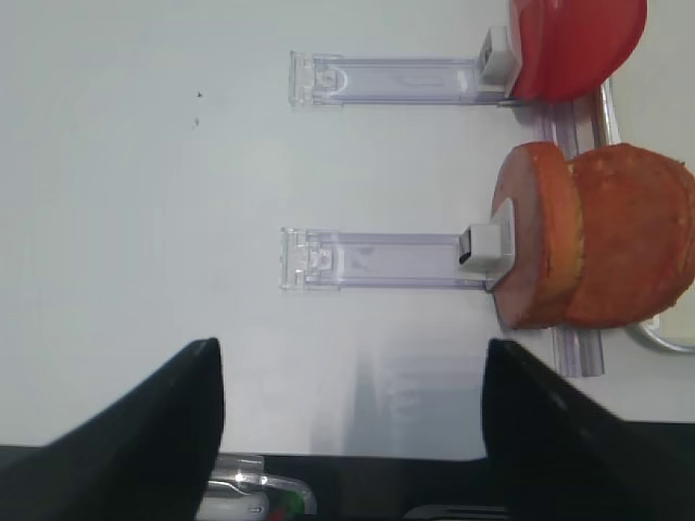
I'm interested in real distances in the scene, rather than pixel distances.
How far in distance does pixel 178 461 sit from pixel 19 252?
0.974 ft

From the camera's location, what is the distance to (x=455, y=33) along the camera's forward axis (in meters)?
0.379

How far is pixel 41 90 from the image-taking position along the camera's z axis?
14.47 inches

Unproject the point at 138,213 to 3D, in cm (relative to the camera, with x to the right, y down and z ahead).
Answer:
(-13.3, -1.5, 33.9)

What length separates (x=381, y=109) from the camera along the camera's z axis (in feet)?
1.184

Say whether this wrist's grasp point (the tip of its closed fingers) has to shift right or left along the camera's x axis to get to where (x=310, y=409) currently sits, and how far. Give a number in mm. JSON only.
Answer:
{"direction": "left", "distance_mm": 23}

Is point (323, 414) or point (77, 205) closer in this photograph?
point (323, 414)

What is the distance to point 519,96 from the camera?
338 mm

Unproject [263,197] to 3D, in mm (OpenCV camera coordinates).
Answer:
(-55, -25, 342)

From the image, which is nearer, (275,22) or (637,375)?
(637,375)

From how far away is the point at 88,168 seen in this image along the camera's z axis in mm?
348

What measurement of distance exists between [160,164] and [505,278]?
227 mm

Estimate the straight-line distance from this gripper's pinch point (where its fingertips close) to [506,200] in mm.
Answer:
185

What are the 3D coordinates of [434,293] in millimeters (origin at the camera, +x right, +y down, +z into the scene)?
(52, 35, 322)

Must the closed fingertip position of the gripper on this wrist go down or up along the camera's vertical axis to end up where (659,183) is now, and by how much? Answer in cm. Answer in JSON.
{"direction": "up", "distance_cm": 5.3}

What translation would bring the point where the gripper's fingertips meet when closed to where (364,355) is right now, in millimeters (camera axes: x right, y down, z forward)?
(8, 42, 191)

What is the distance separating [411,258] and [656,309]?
0.132 metres

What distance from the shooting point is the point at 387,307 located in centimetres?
32.0

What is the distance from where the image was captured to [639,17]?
295 mm

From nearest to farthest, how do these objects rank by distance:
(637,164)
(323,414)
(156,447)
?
(156,447), (637,164), (323,414)

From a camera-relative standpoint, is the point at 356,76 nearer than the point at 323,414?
No

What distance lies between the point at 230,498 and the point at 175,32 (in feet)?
1.007

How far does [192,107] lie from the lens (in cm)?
36.1

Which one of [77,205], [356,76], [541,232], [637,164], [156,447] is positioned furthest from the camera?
[356,76]

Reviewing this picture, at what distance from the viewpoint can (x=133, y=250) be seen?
13.05 inches

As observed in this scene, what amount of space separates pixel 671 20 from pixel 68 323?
1.476ft

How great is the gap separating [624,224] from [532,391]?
0.206 m
